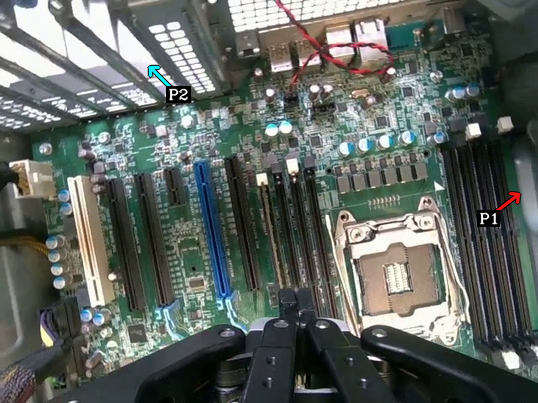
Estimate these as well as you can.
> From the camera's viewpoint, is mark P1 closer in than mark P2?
no
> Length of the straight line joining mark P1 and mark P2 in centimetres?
24.2 cm
